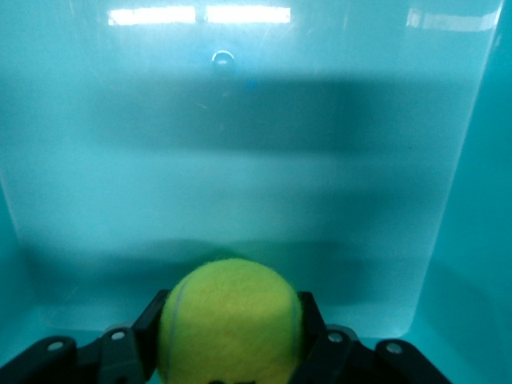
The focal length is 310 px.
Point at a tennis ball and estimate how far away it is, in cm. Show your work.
Position in the image: (230, 330)
Edge pixels: (160, 321), (301, 321)
Span in pixels = 301 - 160 = 141 px
Actual span ≈ 5.8 cm
Depth = focal length · actual span / span in pixels = 310 · 5.8 / 141 = 12.8 cm
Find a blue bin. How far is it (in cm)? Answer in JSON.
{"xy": [326, 142], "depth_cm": 14.2}
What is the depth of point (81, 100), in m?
0.135
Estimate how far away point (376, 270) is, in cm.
16.9
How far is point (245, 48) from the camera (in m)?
0.127
